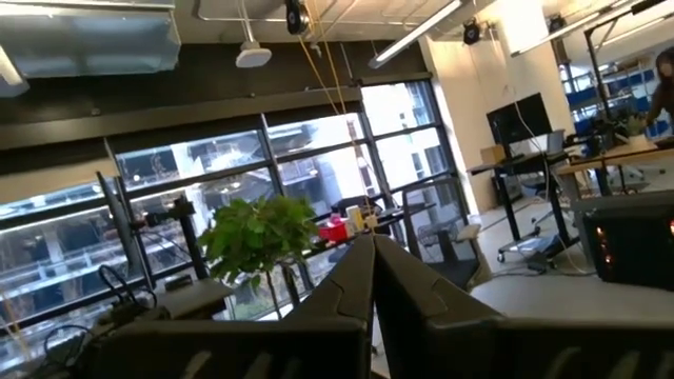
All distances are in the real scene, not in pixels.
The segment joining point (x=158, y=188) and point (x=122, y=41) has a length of 4.4 feet.
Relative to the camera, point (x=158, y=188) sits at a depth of 10.7 feet.
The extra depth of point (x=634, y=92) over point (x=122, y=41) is 5.4 feet.
